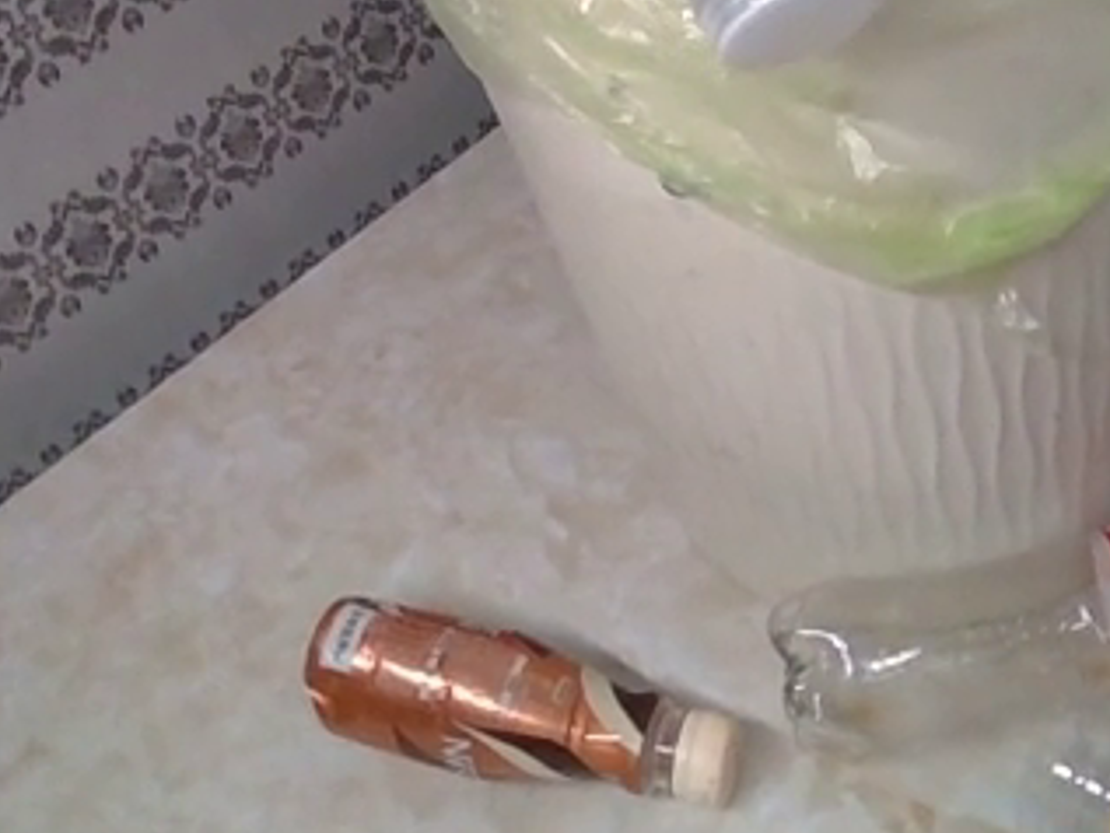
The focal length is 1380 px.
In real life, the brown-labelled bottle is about 167mm long.
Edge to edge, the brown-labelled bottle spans 51mm.
